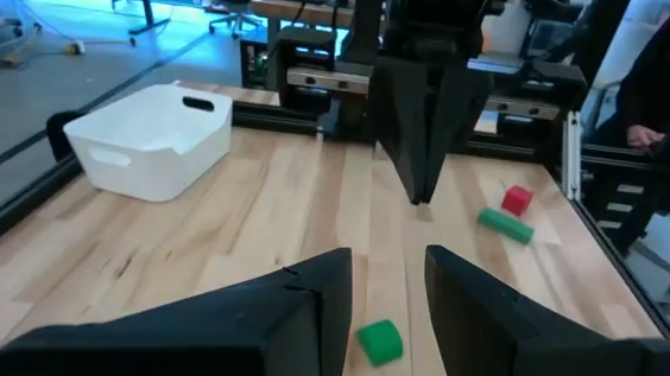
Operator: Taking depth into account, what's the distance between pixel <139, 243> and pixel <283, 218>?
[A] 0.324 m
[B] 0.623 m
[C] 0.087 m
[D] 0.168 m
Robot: D
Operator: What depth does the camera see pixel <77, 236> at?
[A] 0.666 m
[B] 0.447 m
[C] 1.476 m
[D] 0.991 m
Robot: B
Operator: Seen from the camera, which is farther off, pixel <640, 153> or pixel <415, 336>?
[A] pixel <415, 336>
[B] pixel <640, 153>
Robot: B
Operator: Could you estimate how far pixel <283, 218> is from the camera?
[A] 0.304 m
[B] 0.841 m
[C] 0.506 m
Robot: C
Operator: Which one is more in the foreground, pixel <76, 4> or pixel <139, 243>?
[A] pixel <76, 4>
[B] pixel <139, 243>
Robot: B
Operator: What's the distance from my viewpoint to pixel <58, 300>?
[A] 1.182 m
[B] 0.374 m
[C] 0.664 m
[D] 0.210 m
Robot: B
